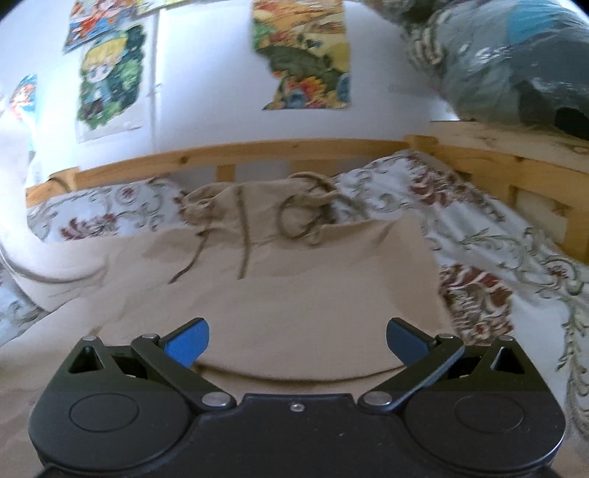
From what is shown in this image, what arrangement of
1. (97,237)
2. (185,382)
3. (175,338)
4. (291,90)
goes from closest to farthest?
(185,382) → (175,338) → (97,237) → (291,90)

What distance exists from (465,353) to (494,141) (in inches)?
21.81

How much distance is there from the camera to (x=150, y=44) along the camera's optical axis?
534 millimetres

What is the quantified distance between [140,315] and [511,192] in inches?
25.07

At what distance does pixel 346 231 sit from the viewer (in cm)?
43.5

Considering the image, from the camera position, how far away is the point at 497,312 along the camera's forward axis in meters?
0.22

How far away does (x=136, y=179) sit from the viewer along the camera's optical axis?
2.065 feet

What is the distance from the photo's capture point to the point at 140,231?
1.763 ft

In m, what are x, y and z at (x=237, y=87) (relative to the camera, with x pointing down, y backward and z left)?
(-0.448, -0.629, 0.163)

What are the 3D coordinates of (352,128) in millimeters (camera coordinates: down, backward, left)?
(-348, -696, -152)

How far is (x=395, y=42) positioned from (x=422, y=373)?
0.88 meters

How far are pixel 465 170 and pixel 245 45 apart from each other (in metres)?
0.65

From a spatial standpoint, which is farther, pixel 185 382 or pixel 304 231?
pixel 304 231

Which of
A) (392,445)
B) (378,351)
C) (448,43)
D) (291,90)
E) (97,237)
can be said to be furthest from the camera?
(291,90)

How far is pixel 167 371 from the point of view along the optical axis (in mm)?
65

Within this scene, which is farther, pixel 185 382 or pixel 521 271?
pixel 521 271

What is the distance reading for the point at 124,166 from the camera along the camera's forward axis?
0.62 m

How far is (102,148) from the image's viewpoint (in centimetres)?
63.3

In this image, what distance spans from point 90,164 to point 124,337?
69.3 centimetres

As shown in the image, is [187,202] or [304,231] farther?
[187,202]

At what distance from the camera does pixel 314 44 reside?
0.59m

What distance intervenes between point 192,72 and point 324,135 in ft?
1.37

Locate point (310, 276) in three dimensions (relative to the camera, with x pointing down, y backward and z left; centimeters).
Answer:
(3.2, -38.5, -1.8)
